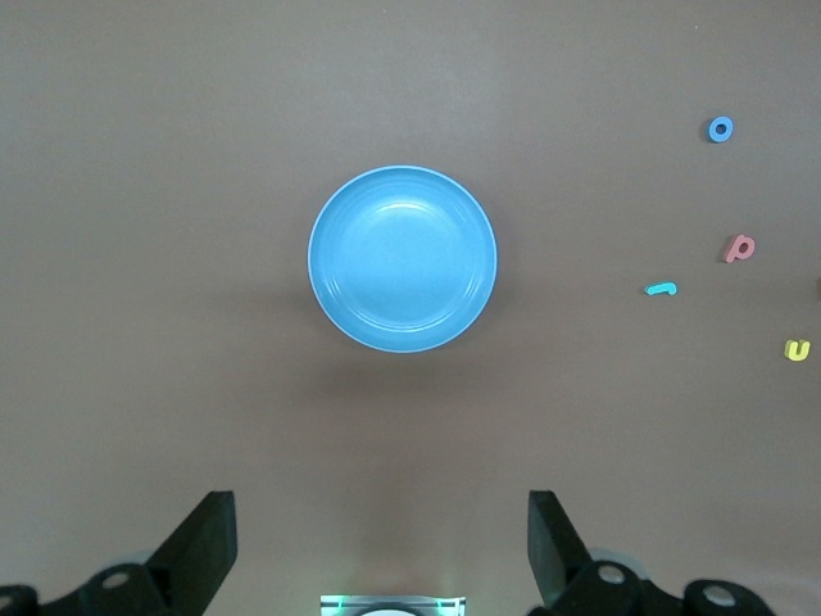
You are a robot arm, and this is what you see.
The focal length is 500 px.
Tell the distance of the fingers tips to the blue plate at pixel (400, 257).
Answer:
about 39.5 cm
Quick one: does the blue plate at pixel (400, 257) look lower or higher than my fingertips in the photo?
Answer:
higher
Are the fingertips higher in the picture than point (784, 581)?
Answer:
yes
